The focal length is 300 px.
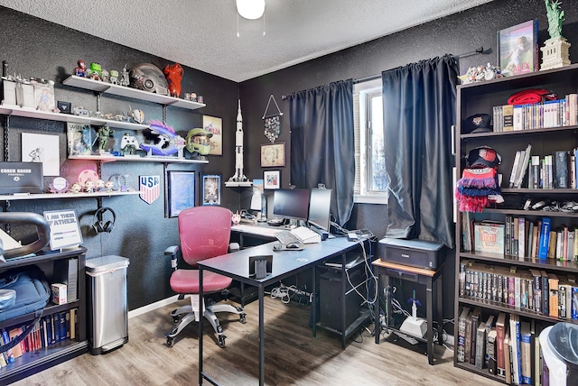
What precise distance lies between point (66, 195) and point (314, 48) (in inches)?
102

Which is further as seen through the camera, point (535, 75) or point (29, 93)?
point (29, 93)

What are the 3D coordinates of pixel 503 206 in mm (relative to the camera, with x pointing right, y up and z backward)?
(1585, -97, -2250)

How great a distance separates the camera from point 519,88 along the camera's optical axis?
2184 mm

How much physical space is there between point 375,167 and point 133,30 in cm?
256

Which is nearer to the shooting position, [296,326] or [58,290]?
[58,290]

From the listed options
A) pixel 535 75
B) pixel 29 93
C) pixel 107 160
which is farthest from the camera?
pixel 107 160

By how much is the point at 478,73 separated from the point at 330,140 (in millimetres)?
1390

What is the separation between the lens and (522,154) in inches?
81.0

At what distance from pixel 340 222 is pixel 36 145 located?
270 centimetres

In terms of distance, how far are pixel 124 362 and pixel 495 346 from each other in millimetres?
2637

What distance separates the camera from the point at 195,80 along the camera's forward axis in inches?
141

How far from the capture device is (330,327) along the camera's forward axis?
255 cm

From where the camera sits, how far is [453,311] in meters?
2.49

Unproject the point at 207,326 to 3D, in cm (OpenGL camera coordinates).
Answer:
(-76, -124, -284)

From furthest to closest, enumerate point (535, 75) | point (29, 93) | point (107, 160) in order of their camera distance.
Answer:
point (107, 160) > point (29, 93) > point (535, 75)

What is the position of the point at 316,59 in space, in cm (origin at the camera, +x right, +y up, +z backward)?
(30, 145, -332)

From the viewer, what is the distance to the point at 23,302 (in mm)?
1985

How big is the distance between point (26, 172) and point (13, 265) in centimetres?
66

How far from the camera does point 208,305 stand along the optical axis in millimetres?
3160

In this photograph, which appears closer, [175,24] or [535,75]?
[535,75]

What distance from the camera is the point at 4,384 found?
6.59ft

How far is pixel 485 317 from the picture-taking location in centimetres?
230
